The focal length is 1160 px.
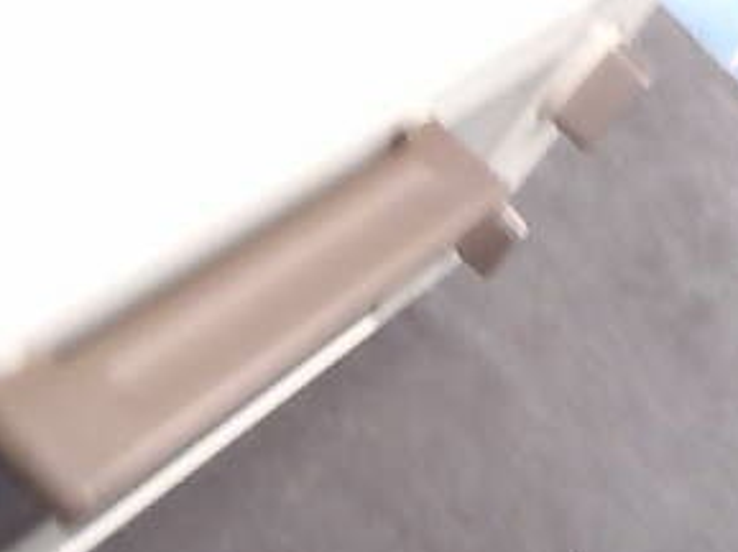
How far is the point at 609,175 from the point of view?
2.015ft

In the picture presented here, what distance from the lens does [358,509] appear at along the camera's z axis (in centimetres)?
43.0

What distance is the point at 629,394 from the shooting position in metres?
0.526

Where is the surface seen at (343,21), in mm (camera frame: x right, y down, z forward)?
(-5, -54, 259)

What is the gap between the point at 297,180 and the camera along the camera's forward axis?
0.240m

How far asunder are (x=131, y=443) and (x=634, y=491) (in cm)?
34.2

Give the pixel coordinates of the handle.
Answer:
(238, 318)

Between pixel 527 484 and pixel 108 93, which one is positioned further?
pixel 527 484

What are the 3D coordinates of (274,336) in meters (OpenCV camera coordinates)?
(-0.018, 0.012, 0.223)

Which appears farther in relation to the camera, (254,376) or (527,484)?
(527,484)

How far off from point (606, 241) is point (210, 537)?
0.276m

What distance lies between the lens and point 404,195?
25.9 cm

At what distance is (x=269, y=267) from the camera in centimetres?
23.1

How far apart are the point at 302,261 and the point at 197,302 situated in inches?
1.05

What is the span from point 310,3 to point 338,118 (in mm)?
29

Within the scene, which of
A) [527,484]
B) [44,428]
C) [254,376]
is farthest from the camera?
[527,484]

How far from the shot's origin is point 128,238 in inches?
8.15

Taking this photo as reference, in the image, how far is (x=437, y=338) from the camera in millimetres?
498
